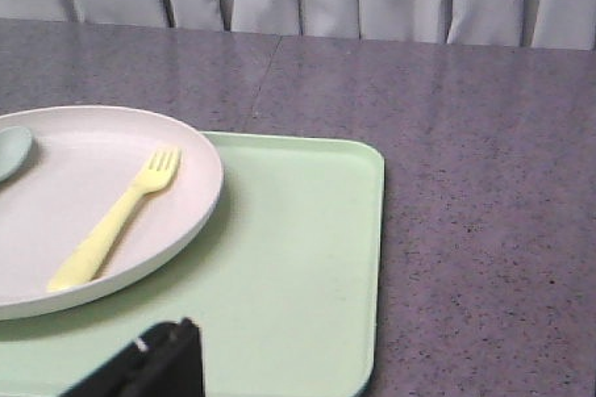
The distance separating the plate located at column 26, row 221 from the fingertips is 40.4 centimeters.
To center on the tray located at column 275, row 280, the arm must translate left.
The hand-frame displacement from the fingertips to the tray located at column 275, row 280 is 7.3 centimeters left, 12.7 centimeters down and 26.0 centimeters forward.
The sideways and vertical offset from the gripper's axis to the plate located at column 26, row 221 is 24.5 centimeters left and 10.5 centimeters down.
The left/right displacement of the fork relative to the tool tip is 17.6 centimeters left.
